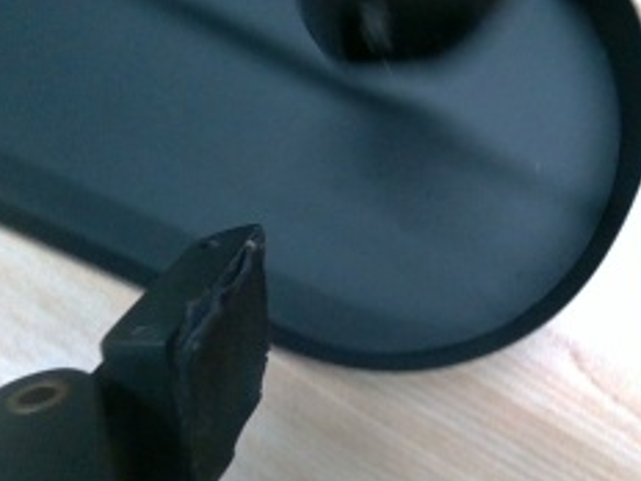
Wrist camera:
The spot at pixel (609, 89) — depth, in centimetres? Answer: Maybe 19 centimetres.
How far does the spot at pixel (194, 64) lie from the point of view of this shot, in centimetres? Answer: The depth is 21 centimetres.
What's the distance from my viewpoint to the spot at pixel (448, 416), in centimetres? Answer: 19 centimetres from the camera.
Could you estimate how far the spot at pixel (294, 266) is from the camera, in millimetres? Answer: Roughly 204 millimetres from the viewpoint.
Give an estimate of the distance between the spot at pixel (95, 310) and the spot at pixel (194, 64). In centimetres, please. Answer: They're about 9 centimetres apart.
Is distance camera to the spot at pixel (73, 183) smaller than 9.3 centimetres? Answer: No.
